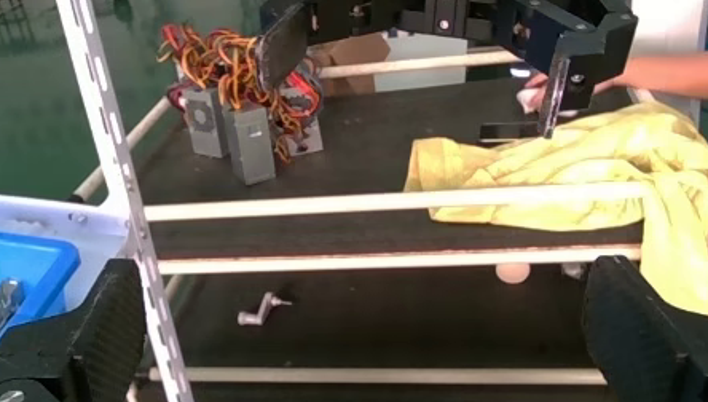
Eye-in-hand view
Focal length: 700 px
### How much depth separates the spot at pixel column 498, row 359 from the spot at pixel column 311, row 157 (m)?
0.26 m.

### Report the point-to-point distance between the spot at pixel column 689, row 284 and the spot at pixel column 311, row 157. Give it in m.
0.77 m.

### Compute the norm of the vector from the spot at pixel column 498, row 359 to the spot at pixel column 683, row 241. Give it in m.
0.37 m.

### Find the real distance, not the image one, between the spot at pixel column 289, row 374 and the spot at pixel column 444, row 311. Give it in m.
0.35 m.

